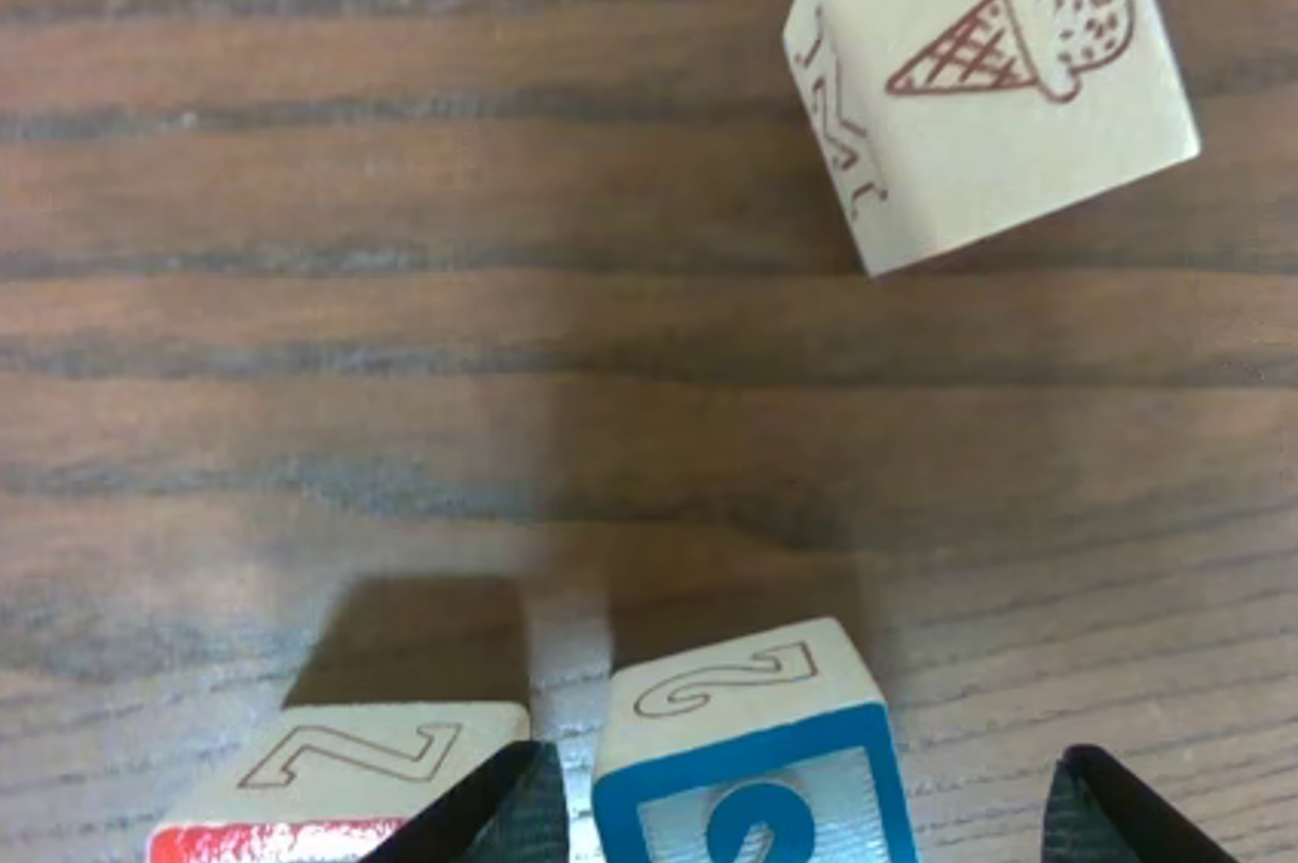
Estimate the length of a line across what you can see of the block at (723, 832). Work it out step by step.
Actual size ~ 2.9 cm
Opposite edges: (606, 862), (900, 789)
Size in pixels = sqrt((900 - 606)**2 + (862 - 789)**2) = 303 px
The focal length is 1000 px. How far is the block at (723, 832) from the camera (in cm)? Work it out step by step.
Depth = focal length * actual size / size in pixels = 1000 * 2.9 / 303 = 9.6 cm
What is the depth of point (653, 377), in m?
0.12
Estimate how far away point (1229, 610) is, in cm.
13.1
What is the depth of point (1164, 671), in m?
0.13
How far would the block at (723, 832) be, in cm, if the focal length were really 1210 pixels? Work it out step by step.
Depth = focal length * actual size / size in pixels = 1210 * 2.9 / 303 = 11.6 cm
